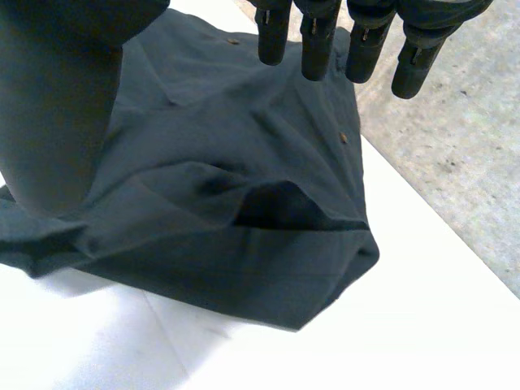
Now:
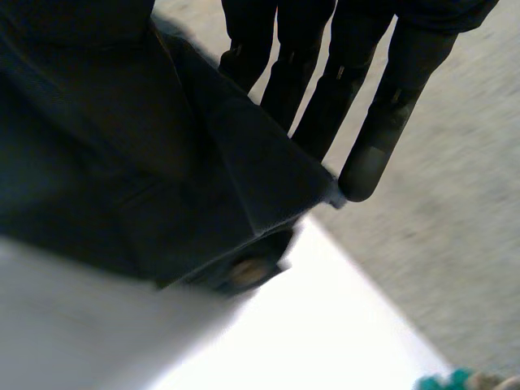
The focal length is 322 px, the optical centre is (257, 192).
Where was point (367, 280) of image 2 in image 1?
[512, 292]
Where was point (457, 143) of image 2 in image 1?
out of view
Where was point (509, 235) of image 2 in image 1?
out of view
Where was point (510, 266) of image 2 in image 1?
out of view
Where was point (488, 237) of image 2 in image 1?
out of view
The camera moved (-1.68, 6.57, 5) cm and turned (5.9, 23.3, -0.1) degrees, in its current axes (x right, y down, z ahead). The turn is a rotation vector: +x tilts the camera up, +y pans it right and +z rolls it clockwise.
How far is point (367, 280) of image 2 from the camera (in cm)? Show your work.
In image 1: (512, 292)
Lens distortion: small
With the camera's turn undone = (512, 292) rotated by (-5.9, -23.3, 0.1) degrees = (348, 307)
Shift in y = 307 - 280 = 27 px
Pixels from centre = 307 - 192 = 115 px
Depth = (focal length * move down - pixels from centre * move ahead) / shift = (322 * 6.57 - 115 * 5) / 27 = (2115.54 - 575) / 27 = 1540.54 / 27 = 57.1 cm
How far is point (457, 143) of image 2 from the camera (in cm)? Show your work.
In image 1: out of view, so can't triangulate
Depth by eye ~ 51.4 cm
